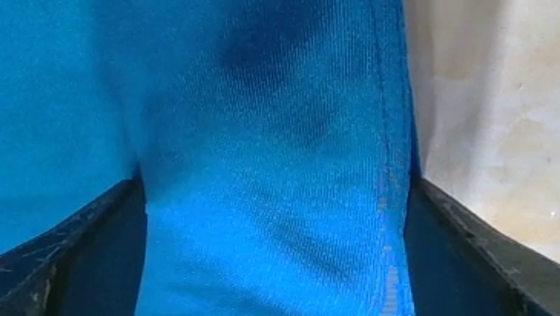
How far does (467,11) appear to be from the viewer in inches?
4.75

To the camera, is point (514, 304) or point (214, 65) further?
point (214, 65)

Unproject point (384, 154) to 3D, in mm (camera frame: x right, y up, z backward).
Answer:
(22, 1, -143)

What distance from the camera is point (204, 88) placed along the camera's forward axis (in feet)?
0.438

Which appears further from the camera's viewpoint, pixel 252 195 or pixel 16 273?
pixel 252 195

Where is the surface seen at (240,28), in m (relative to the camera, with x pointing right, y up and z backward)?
(-0.008, 0.025, -0.124)

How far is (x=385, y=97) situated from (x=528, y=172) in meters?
0.040

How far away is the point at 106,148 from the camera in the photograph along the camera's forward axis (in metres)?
0.145

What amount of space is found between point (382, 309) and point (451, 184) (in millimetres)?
45

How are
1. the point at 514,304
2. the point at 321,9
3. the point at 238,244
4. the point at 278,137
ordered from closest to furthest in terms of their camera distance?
1. the point at 514,304
2. the point at 321,9
3. the point at 278,137
4. the point at 238,244

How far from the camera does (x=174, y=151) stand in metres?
0.145

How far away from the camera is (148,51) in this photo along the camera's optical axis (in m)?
0.129

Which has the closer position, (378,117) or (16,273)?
(16,273)

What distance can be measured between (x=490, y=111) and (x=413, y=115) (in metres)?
0.016

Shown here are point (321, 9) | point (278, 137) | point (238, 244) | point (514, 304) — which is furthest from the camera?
point (238, 244)

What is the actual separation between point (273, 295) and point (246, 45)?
7.5cm

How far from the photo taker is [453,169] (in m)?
0.147

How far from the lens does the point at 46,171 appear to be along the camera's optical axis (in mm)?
151

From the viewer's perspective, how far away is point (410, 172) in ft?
0.480

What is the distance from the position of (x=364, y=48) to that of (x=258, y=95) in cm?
2.4

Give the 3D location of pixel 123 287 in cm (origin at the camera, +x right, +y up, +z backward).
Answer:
(-2.9, -2.4, -12.7)

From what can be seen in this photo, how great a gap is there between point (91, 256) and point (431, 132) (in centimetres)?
7.4

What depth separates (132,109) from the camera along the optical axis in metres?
0.138
